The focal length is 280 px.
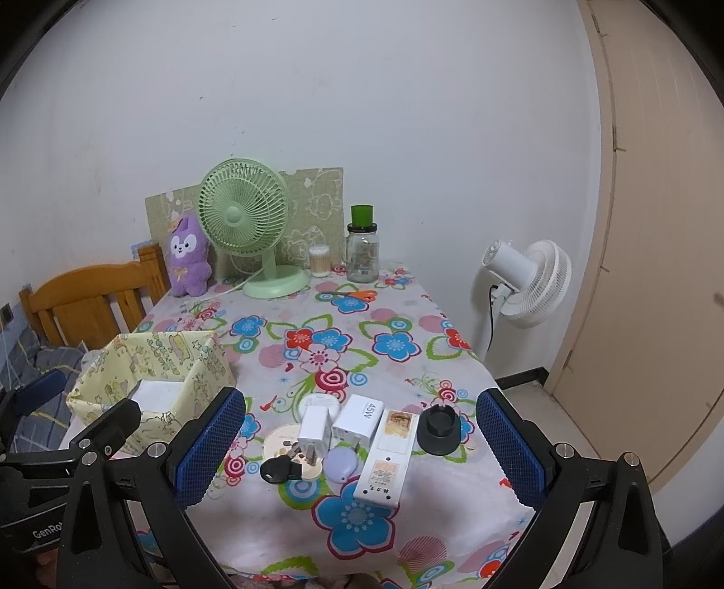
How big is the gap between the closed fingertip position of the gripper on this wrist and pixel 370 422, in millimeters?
188

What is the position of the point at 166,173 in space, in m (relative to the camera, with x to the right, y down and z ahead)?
(-0.546, -0.388, 0.579)

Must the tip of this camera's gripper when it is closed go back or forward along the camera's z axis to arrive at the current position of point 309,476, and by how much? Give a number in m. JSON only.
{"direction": "forward", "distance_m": 0.122}

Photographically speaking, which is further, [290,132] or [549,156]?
[549,156]

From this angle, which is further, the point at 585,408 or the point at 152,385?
the point at 585,408

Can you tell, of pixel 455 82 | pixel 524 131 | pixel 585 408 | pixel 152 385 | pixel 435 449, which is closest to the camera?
pixel 435 449

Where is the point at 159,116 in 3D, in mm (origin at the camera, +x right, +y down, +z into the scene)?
(-564, -546, 485)

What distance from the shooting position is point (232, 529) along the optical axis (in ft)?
0.626

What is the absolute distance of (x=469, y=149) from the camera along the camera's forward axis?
0.687 m

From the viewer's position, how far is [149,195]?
0.594 m

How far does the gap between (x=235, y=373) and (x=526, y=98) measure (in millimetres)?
1119

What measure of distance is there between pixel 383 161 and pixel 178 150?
58.3 cm

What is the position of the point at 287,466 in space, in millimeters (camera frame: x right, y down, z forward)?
(-76, 163, 252)

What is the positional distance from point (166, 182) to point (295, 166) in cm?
38.5

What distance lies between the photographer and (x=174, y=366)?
345 mm

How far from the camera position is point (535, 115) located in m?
0.630

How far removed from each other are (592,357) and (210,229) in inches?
58.29

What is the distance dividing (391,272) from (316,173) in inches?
13.30

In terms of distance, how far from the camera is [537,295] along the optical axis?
0.651 m

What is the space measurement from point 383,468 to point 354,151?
713mm

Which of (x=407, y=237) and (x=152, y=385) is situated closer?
(x=152, y=385)

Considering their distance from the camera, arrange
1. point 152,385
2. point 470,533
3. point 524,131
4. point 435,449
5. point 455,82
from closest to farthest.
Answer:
point 470,533
point 435,449
point 152,385
point 455,82
point 524,131

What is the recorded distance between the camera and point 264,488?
23.7 cm

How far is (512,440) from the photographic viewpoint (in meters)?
0.076

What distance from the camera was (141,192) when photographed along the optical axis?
0.581 meters

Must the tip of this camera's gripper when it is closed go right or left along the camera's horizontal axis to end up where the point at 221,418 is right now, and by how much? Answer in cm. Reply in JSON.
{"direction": "left", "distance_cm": 5.1}

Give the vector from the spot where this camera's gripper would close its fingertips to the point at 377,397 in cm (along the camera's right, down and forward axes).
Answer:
(2.2, 8.0, 23.2)
